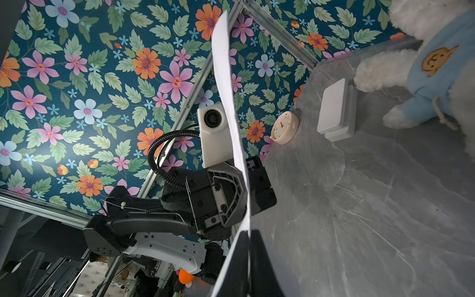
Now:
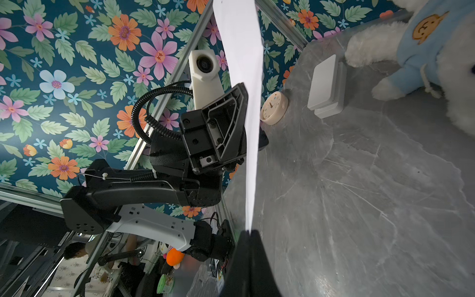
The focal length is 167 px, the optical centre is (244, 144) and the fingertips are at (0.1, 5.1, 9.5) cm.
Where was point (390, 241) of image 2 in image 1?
[408, 286]
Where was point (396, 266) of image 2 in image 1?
out of view
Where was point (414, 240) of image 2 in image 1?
[435, 288]
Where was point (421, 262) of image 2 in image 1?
out of view
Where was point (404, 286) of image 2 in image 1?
out of view
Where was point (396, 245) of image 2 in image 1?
[415, 291]
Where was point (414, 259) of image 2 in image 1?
out of view
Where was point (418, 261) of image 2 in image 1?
out of view
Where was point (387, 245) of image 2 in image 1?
[405, 290]
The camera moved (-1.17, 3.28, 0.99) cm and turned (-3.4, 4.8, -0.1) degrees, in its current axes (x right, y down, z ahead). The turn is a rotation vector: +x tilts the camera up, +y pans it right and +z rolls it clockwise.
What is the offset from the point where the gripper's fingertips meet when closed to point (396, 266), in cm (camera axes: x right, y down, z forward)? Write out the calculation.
Same point in image 1: out of view, so can't triangulate
Depth ~ 22.7 cm
Right of the camera ~ 20.7 cm
Down from the camera ~ 15.5 cm
Offset = (right, down, depth) - fingertips = (20.7, 15.5, 22.7) - (0.1, 5.1, 9.5) = (20.6, 10.4, 13.2) cm
Between the fingers? no
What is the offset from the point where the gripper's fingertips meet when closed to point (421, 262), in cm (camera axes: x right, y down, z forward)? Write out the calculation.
Same point in image 1: out of view, so can't triangulate
Depth ~ 21.0 cm
Right of the camera ~ 22.4 cm
Down from the camera ~ 14.0 cm
Offset = (right, down, depth) - fingertips = (22.4, 14.0, 21.0) - (0.1, 5.1, 9.5) = (22.3, 8.9, 11.5) cm
Between the fingers? no
